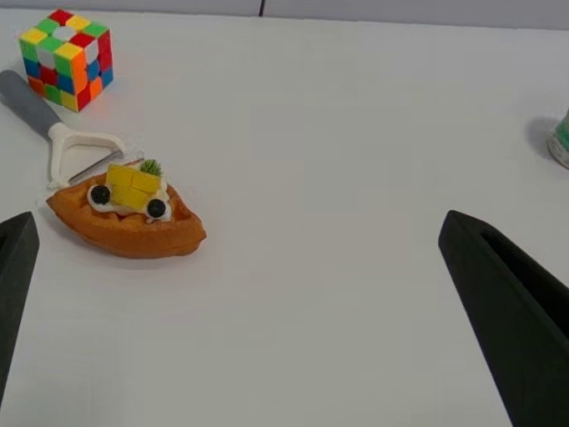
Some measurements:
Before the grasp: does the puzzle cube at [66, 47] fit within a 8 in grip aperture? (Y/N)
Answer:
Y
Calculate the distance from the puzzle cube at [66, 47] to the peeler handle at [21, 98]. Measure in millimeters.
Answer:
approx. 60 mm
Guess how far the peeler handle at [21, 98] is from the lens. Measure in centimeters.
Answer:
approx. 46.4 cm
